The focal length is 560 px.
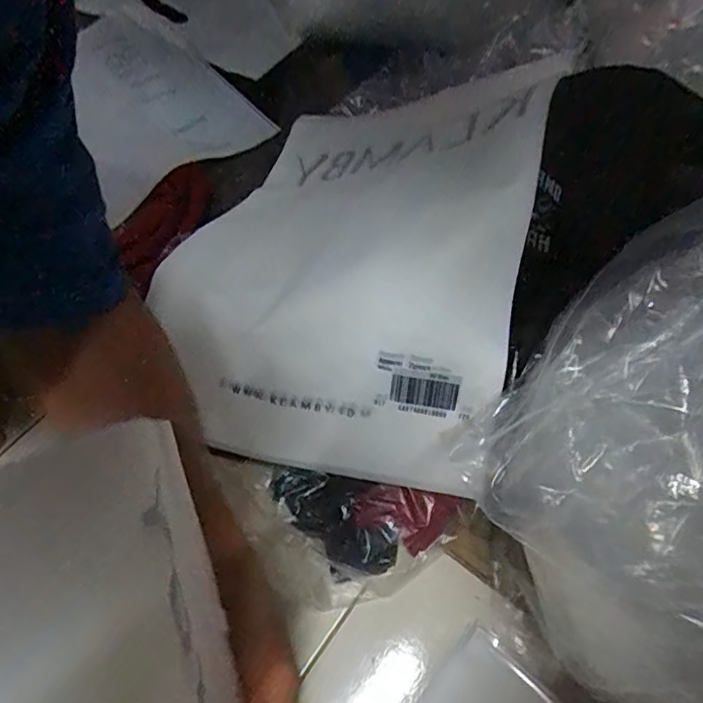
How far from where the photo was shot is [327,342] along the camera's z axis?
16.00 inches

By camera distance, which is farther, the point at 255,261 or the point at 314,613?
the point at 255,261

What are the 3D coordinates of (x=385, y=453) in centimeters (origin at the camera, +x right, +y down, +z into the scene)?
(2.5, 7.6, 41.5)

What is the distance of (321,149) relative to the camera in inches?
23.43

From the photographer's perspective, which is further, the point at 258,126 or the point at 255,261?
the point at 258,126

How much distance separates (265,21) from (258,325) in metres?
0.56

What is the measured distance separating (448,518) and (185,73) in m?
0.60

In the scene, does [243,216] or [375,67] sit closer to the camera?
[243,216]

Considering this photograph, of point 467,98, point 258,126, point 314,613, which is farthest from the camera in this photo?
point 258,126

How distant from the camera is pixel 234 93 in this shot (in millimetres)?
640

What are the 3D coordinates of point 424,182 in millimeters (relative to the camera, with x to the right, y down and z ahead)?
(63, -145, 477)

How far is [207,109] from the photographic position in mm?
650

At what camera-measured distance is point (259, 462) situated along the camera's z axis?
0.44 meters

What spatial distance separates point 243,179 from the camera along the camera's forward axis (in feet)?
2.03

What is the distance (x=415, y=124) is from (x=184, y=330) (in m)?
0.30

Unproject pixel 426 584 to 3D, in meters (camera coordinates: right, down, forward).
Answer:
(0.056, 0.172, 0.411)

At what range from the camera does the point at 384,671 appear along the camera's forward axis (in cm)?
38.7

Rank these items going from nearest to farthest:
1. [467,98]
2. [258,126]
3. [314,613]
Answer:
[314,613] → [467,98] → [258,126]

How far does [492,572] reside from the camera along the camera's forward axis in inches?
16.35

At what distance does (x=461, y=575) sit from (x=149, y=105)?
621 millimetres

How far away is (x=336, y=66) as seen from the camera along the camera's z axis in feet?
2.20

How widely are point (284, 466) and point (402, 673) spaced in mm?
168

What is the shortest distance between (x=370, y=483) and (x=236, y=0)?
74.9 cm
